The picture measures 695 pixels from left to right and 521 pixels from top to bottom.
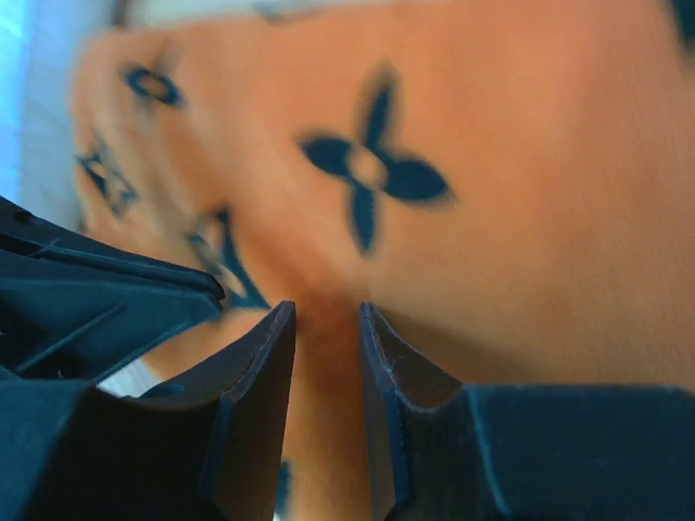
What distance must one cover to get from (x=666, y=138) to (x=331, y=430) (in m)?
0.132

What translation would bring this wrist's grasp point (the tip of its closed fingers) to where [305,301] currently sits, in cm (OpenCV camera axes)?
(-0.8, -0.3, 1.0)

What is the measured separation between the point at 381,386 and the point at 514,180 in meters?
0.074

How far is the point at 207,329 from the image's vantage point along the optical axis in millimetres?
195

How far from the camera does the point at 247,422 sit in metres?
0.073

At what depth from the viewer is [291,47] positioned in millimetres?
167

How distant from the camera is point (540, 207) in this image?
0.115 metres

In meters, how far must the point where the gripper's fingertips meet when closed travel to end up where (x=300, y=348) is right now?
0.020

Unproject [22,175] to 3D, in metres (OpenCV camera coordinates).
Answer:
(-0.281, -0.072, 0.364)

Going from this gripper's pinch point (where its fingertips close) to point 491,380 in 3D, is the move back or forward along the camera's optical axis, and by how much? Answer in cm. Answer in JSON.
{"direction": "back", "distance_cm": 2.8}

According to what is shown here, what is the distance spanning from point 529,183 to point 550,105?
0.071 ft

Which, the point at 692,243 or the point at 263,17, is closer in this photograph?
the point at 692,243

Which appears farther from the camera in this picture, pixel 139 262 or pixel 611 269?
pixel 139 262

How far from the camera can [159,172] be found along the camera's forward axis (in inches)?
8.30

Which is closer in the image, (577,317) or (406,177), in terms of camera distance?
(577,317)

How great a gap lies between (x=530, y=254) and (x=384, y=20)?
92mm

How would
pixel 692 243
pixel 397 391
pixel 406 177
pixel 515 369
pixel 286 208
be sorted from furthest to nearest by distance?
pixel 286 208, pixel 406 177, pixel 515 369, pixel 692 243, pixel 397 391

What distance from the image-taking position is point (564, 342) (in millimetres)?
111

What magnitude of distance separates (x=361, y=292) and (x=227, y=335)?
0.074m

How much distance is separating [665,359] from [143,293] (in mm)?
168

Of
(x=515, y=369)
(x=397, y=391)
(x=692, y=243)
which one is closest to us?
(x=397, y=391)

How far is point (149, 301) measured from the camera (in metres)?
0.167

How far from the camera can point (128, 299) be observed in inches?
6.49

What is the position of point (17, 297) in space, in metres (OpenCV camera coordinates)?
(-0.122, 0.015, 0.156)

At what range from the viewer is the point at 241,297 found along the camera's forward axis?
0.586 feet

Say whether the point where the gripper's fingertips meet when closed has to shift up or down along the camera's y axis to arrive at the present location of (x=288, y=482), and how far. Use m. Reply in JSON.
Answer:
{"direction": "down", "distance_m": 0.065}

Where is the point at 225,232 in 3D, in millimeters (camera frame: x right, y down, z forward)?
(-52, -11, 185)
